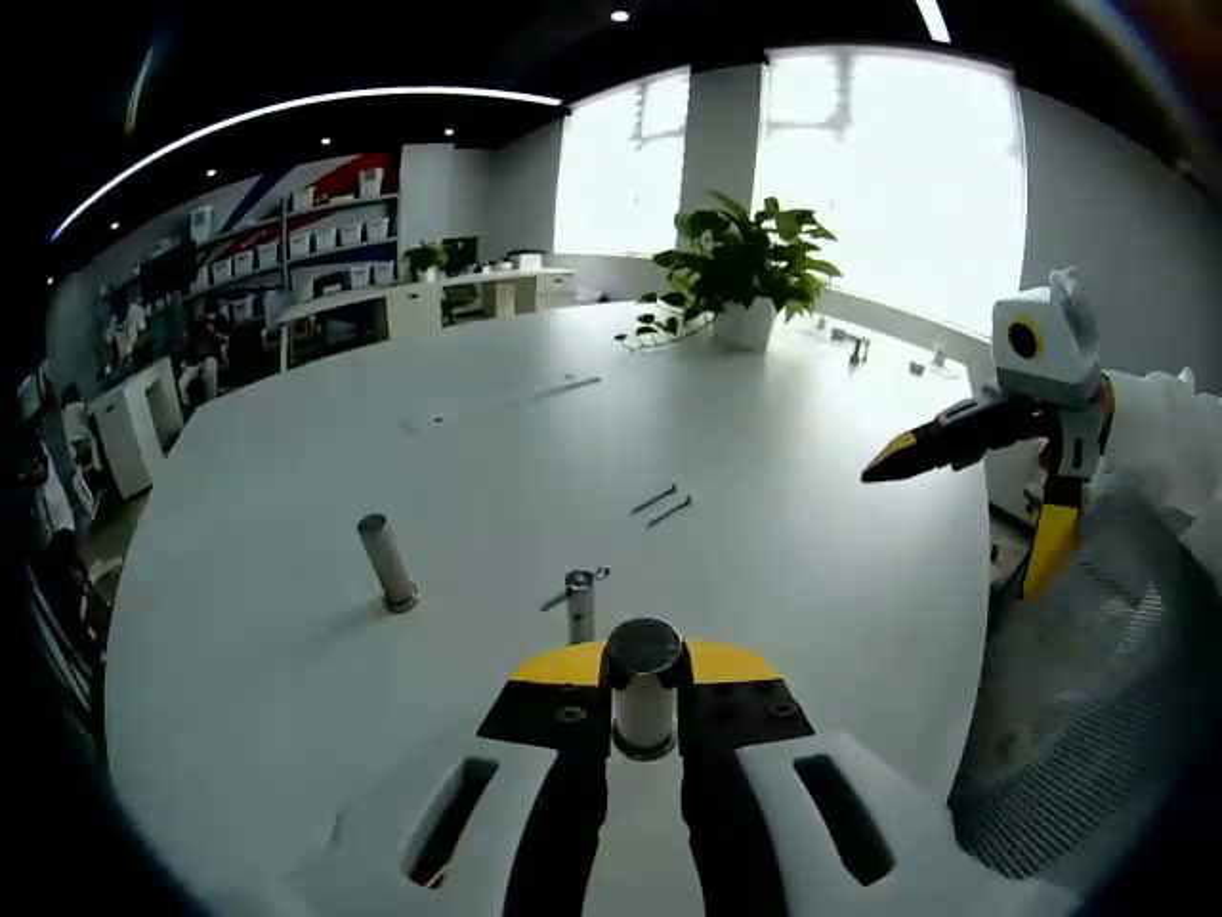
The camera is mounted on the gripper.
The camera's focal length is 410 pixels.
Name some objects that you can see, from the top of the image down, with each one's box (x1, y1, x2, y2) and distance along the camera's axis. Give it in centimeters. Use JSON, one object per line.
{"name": "white storage bin", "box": [359, 168, 384, 199], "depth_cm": 318.0}
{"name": "green potted plant", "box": [636, 191, 840, 352], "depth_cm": 74.5}
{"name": "green potted plant", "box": [405, 241, 447, 283], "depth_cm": 263.2}
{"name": "white storage bin", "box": [372, 262, 395, 287], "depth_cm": 384.4}
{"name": "white desk", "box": [277, 267, 577, 373], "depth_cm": 236.2}
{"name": "white desk", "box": [105, 304, 989, 913], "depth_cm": 23.2}

